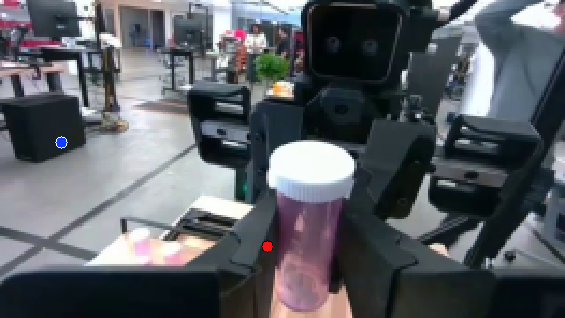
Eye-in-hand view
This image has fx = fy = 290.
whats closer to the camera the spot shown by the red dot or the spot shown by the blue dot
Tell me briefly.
The spot shown by the red dot, I think.
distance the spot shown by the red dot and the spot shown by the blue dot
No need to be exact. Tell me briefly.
~12 feet
